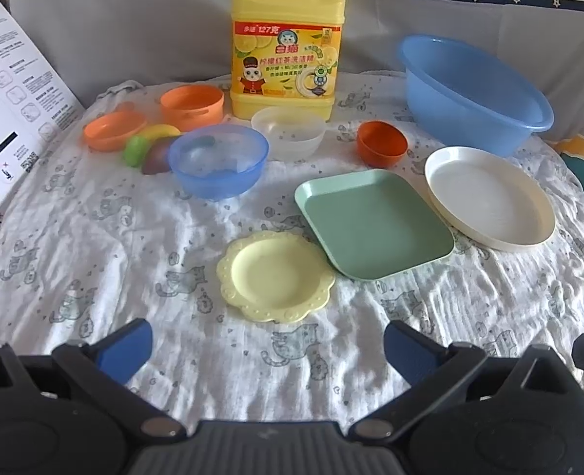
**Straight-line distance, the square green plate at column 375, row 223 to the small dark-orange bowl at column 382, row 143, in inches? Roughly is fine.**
6 in

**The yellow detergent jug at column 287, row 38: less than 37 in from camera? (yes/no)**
Yes

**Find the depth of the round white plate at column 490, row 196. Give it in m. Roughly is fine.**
0.43 m

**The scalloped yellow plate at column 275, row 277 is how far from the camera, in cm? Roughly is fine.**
31 cm

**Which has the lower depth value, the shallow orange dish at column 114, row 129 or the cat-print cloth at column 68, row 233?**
The cat-print cloth

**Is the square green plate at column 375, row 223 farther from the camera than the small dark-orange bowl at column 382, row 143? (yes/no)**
No

